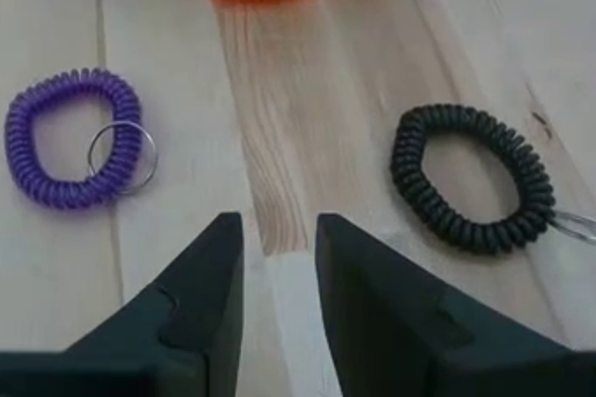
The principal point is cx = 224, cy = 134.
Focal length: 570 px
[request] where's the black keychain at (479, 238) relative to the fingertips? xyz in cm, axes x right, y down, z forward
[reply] (6.3, 1.2, 5.8)
